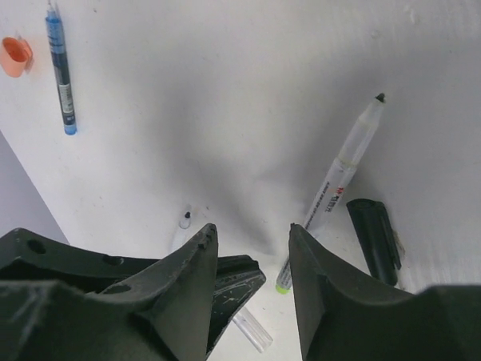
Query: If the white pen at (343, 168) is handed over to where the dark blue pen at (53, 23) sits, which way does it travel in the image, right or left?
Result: left
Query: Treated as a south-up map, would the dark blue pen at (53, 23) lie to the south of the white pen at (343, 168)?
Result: yes
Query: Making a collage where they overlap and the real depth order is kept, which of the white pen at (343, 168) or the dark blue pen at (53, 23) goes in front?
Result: the white pen
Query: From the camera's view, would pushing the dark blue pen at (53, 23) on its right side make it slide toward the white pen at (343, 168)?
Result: no
